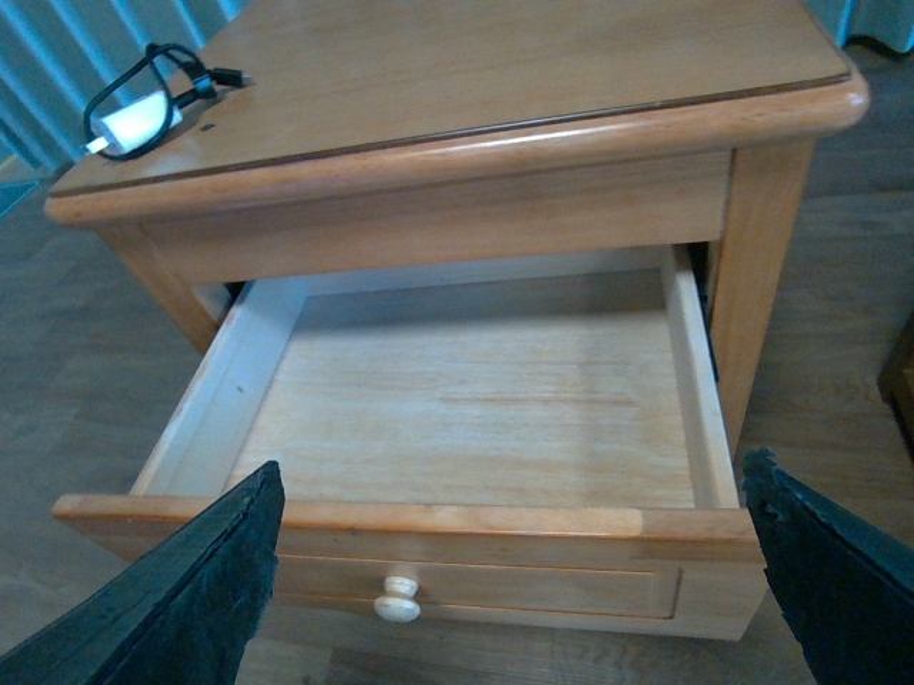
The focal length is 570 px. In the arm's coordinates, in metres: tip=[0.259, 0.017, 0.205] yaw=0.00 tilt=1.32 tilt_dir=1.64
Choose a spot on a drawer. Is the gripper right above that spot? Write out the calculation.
Drawer: pixel (473, 394)
Where the gripper would land: below the image
Offset right in the image ≈ -0.056 m
Offset up in the image ≈ 0.226 m
Image right, in the arm's axes = (cos(yaw), sin(yaw)) = (cos(0.00), sin(0.00)) = (1.000, 0.000)
Image up, in the arm's axes = (-sin(yaw), cos(yaw)) = (0.000, 1.000)
Move = offset right × image right + offset up × image up = -0.056 × (1.000, 0.000) + 0.226 × (0.000, 1.000) = (-0.056, 0.226) m
New position = tip + move = (0.259, 0.017) + (-0.056, 0.226) = (0.203, 0.243) m
Distance to move = √((-0.056)² + 0.226²) = 0.233 m
Lined up (within 0.02 m)? 0.233 ≥ 0.02, so no
